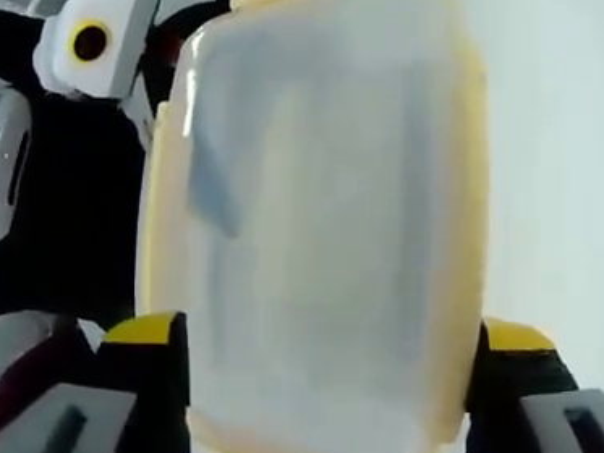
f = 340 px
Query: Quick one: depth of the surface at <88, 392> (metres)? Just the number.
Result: 0.077
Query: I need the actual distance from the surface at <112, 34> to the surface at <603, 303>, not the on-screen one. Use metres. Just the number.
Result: 0.315
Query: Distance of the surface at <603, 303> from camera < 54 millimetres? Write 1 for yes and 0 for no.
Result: 0
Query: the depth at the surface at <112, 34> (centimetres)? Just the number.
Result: 16.7
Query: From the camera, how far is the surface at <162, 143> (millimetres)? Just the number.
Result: 195
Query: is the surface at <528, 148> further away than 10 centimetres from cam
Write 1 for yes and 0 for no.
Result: 1
